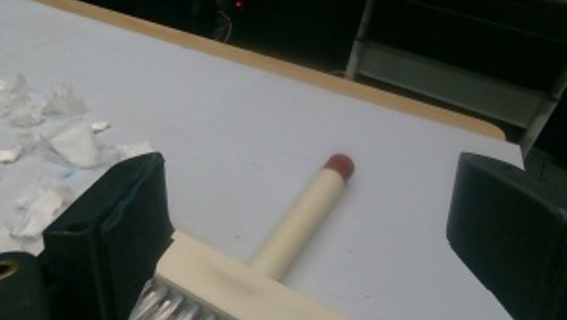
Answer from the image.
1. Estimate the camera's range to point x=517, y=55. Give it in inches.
58.9
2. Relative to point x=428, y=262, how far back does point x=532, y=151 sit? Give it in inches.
53.0
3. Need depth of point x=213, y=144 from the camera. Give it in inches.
13.6
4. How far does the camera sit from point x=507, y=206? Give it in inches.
3.1
